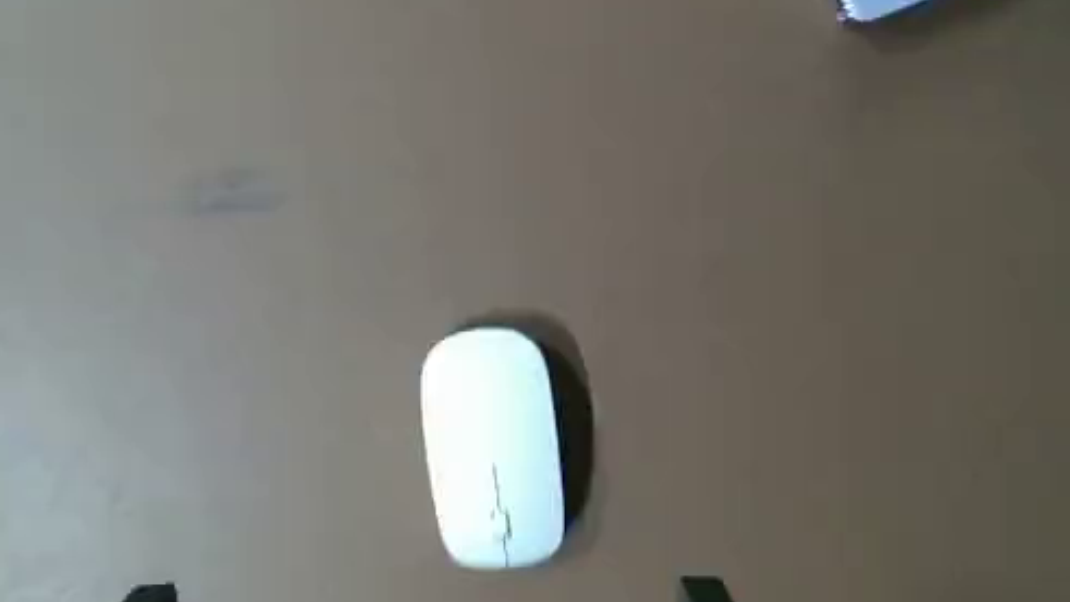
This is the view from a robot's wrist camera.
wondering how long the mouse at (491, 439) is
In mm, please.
112 millimetres.

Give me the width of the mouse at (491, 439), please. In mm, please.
59 millimetres.

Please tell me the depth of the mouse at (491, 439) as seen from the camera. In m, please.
0.37 metres.

